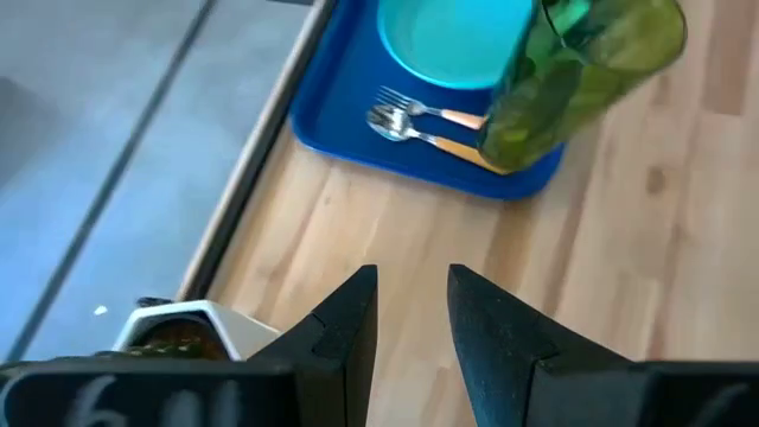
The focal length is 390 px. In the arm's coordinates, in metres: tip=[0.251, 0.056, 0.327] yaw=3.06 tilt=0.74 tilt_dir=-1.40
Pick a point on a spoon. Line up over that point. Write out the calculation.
Spoon: pixel (388, 119)
Going straight down, the gripper lands at: (460, 340)
Offset right in the image: about -0.073 m
Offset up in the image: about 0.278 m
Image right, in the arm's axes = (cos(yaw), sin(yaw)) = (cos(3.06), sin(3.06)) = (-0.997, 0.082)
Image up, in the arm's axes = (-sin(yaw), cos(yaw)) = (-0.082, -0.997)
Move = offset right * image right + offset up * image up = -0.073 * (-0.997, 0.082) + 0.278 * (-0.082, -0.997) = (0.050, -0.283) m
Target = tip + move = (0.251, 0.056) + (0.050, -0.283) = (0.301, -0.227) m
Length of the move = sqrt(0.050^2 + (-0.283)^2) = 0.287 m
Lined up to begin with (within 0.02 m)? 0.287 >= 0.02, so no
